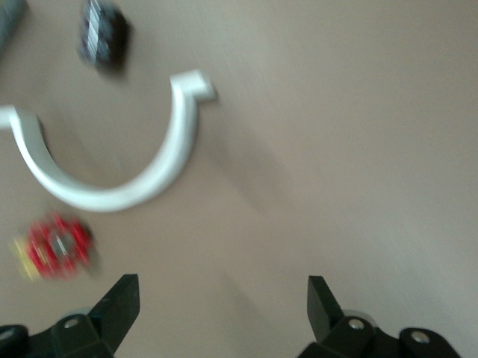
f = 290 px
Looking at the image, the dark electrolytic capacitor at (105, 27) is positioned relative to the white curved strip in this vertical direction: up.
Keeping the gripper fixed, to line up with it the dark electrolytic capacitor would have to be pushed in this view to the right.
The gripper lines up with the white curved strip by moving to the left.
